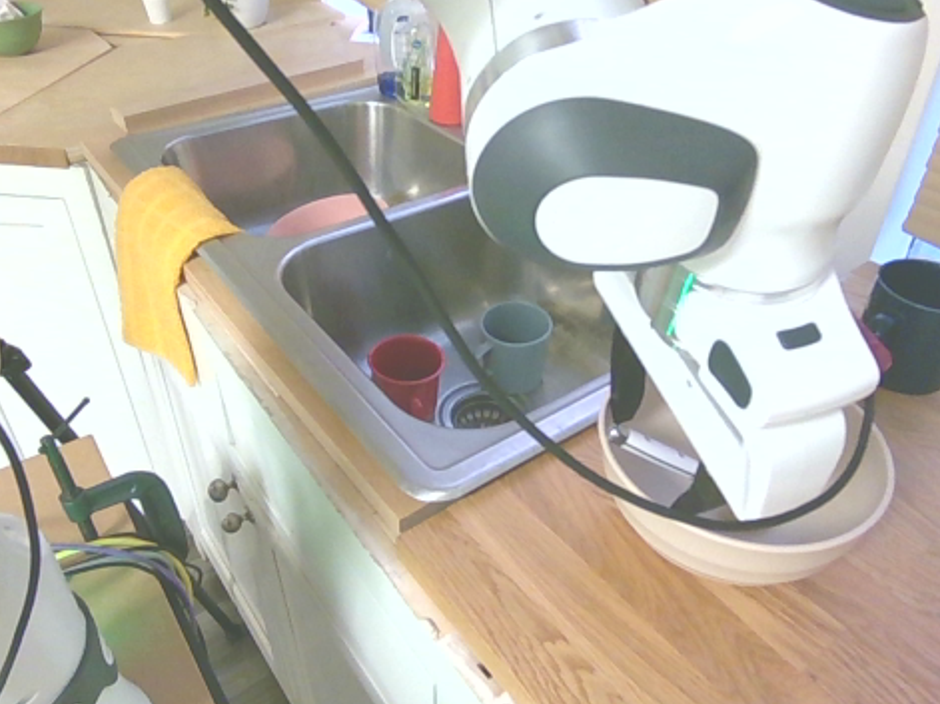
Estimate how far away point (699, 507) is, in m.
0.478
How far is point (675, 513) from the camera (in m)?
0.496
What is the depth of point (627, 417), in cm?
56.7
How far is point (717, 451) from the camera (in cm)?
41.6
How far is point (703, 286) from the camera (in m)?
0.365
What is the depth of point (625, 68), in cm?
29.2
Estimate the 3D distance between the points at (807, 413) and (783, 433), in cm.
1.7
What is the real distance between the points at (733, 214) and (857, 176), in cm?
5.3
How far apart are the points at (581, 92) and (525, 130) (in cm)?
2.4
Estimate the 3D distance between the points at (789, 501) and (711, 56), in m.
0.225
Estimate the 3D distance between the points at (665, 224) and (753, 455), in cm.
13.4
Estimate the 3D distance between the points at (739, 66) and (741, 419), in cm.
16.7
